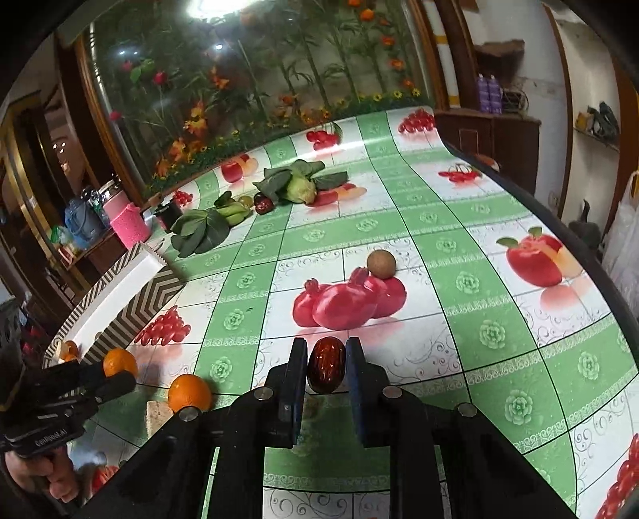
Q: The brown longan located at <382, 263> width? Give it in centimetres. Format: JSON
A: {"result_cm": 2.3}
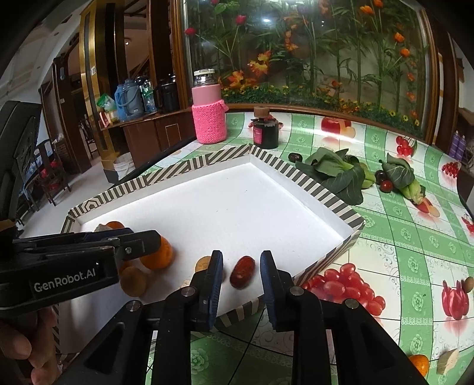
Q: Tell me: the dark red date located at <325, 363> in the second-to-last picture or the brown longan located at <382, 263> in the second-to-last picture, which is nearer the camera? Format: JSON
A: {"result": "dark red date"}
